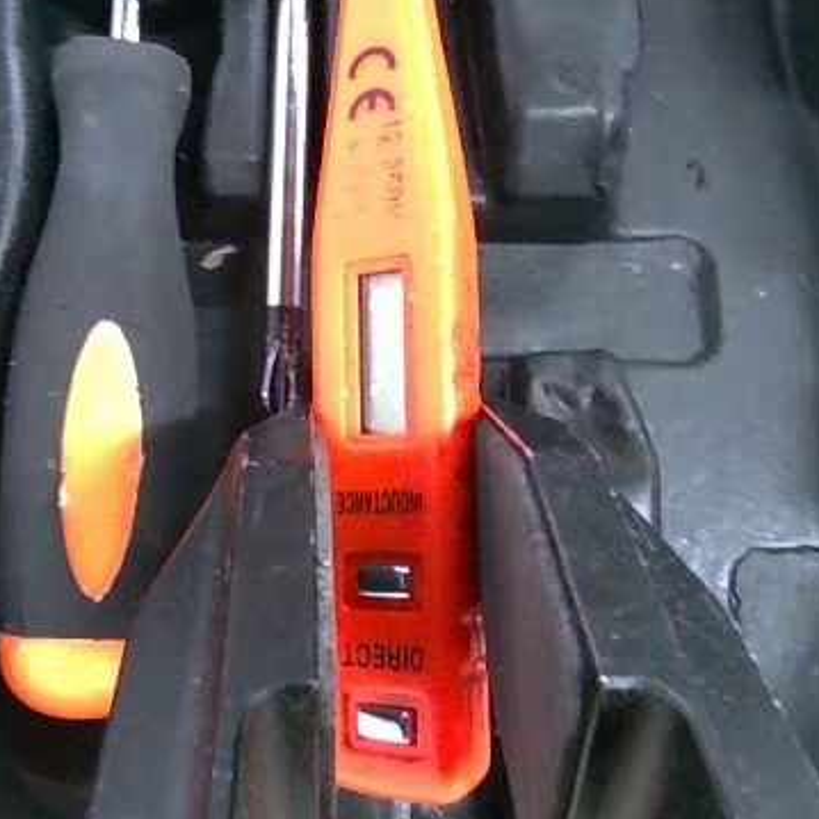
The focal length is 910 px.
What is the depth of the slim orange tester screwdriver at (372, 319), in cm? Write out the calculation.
Actual size ≈ 1.8 cm
Edges: (313, 321), (477, 317)
Size in the image = sqrt((477 - 313)^2 + (321 - 317)^2) = 164 px
Distance from the camera = focal length * actual size / size in the image = 910 * 1.8 / 164 = 10.0 cm
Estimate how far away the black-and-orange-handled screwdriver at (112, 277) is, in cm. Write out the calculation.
Actual size ≈ 1.9 cm
Edges: (30, 271), (185, 284)
Size in the image = sqrt((185 - 30)^2 + (284 - 271)^2) = 156 px
Distance from the camera = focal length * actual size / size in the image = 910 * 1.9 / 156 = 11.1 cm
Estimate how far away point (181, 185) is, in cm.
12.2
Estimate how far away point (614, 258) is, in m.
0.132
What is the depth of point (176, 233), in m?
0.114
